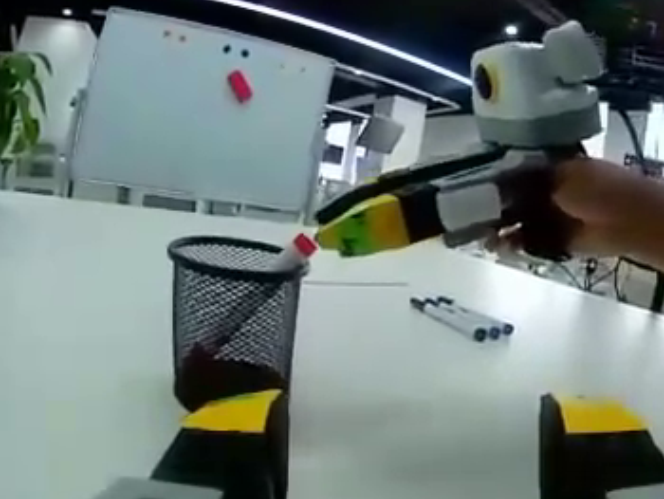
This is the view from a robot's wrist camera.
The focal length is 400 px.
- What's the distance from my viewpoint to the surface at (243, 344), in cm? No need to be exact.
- approx. 22 cm
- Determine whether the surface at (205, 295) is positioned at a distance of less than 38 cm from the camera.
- yes
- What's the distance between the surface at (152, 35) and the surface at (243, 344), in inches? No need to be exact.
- approx. 53 in
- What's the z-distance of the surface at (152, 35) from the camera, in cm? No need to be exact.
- approx. 115 cm
